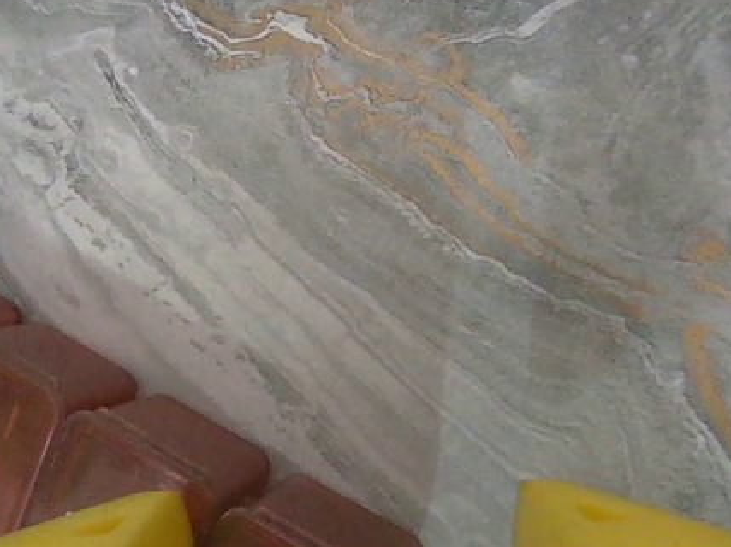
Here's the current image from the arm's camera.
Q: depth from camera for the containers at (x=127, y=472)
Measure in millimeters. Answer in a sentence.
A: In this image, the depth of the containers at (x=127, y=472) is roughly 97 millimetres.
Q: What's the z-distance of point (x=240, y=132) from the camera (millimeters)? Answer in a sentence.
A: Measured from the camera, point (x=240, y=132) is 114 millimetres away.
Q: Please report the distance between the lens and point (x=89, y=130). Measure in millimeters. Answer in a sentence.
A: The distance between the camera and point (x=89, y=130) comes out to 123 millimetres.
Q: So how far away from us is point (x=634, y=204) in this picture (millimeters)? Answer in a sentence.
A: The depth at point (x=634, y=204) is 97 millimetres.
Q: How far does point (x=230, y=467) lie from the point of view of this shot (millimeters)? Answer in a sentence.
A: From where the picture was taken, point (x=230, y=467) is about 104 millimetres away.
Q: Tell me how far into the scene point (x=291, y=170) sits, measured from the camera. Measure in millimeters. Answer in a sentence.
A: Point (x=291, y=170) appears at a camera distance of 112 millimetres.
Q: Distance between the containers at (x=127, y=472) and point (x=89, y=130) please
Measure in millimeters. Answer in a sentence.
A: A string stretched from the containers at (x=127, y=472) to point (x=89, y=130) would measure 64 millimetres.
